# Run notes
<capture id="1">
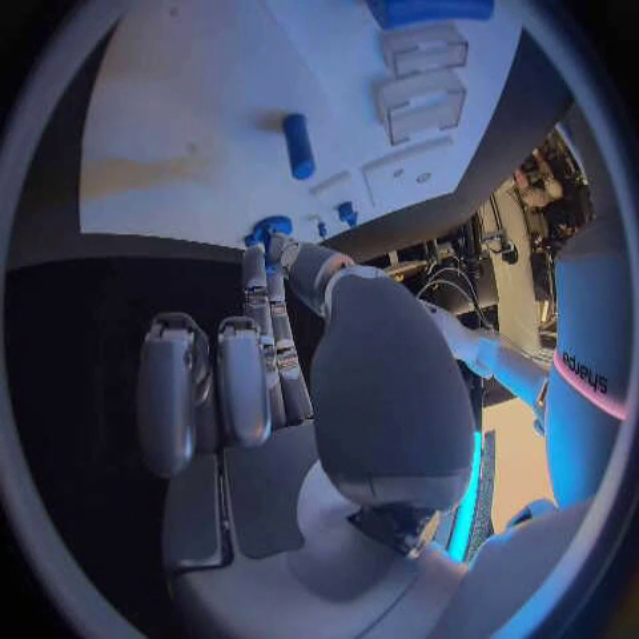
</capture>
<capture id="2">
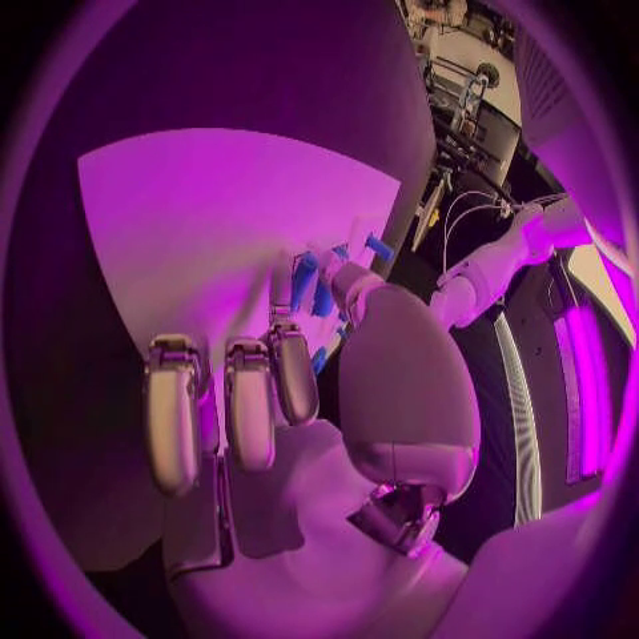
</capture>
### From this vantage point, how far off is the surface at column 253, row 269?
0.12 m

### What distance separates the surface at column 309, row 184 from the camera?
0.12 m

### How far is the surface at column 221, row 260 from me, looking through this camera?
0.10 m

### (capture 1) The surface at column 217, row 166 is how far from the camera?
0.12 m

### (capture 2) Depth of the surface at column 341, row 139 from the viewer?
0.12 m

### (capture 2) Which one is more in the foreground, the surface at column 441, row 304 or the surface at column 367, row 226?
The surface at column 367, row 226

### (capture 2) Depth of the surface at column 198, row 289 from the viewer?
0.09 m

